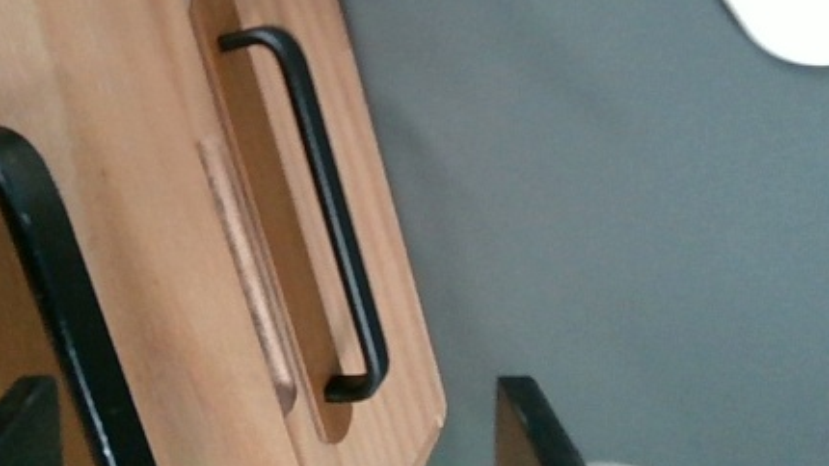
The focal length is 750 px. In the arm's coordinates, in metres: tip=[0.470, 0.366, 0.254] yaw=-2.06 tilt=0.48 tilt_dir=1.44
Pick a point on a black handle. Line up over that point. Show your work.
Black handle: at (0, 155)
Spot straight below the gripper: (528, 96)
Offset right in the image ≈ -0.060 m
Offset up in the image ≈ 0.047 m (measured parallel to the ground, though from here the point appears below the landing spot)
Image right, in the arm's axes = (cos(yaw), sin(yaw)) = (cos(-2.06), sin(-2.06)) = (-0.470, -0.883)
Image up, in the arm's axes = (-sin(yaw), cos(yaw)) = (0.883, -0.470)
Move = offset right × image right + offset up × image up = -0.060 × (-0.470, -0.883) + 0.047 × (0.883, -0.470) = (0.070, 0.031) m
Goal = tip + move = (0.470, 0.366) + (0.070, 0.031) = (0.540, 0.397) m
Length of the move = √(0.070² + 0.031²) = 0.077 m
Lined up before the move (within 0.02 m)? 0.077 ≥ 0.02, so no
